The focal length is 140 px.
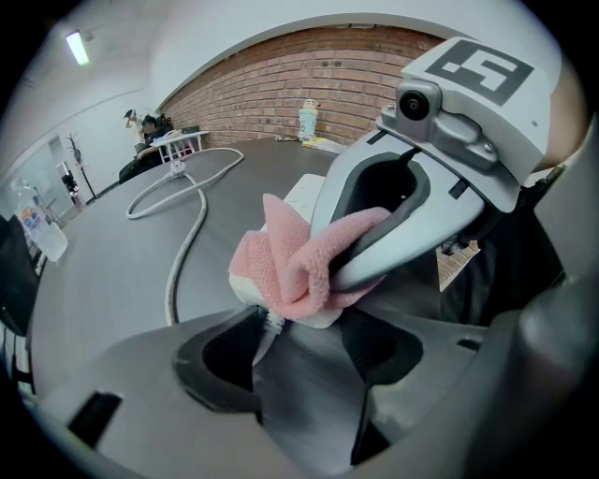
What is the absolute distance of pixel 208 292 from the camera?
109mm

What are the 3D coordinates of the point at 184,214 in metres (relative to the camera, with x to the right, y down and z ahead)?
(-0.177, -0.035, 0.180)

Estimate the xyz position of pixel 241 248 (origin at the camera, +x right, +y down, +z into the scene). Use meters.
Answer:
(-0.042, 0.008, 0.097)

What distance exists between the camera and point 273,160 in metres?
0.386

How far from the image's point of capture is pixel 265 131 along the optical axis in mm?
914

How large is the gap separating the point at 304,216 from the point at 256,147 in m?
0.549

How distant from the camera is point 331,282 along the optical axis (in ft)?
0.305

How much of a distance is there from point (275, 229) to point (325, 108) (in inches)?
34.49

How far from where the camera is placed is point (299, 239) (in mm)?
104

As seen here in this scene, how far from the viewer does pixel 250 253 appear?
10.5 centimetres

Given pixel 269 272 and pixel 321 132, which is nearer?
pixel 269 272

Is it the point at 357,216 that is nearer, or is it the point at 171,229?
the point at 357,216

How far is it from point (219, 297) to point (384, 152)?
182 millimetres

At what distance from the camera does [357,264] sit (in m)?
0.084

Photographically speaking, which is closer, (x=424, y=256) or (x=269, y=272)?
(x=269, y=272)

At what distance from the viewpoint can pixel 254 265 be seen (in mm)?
98

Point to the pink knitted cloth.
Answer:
(291, 261)

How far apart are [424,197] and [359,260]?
0.195 ft
